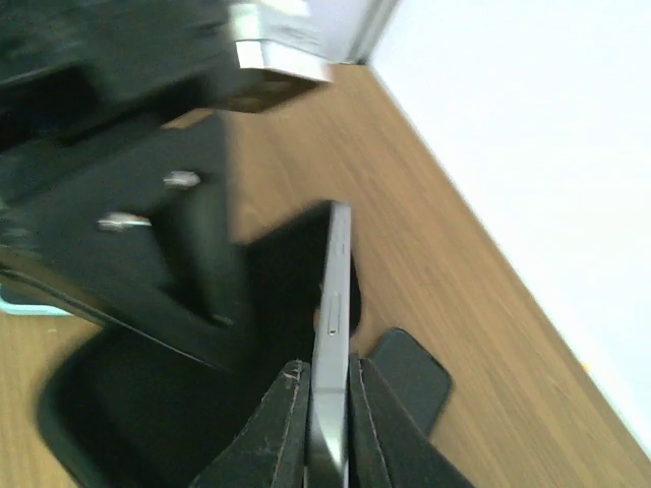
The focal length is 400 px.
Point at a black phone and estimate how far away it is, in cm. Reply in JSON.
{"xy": [419, 380], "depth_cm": 33.5}
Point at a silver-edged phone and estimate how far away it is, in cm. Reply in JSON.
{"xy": [327, 454], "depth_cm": 6.1}
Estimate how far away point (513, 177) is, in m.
0.490
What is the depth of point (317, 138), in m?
0.478
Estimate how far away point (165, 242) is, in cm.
12.5
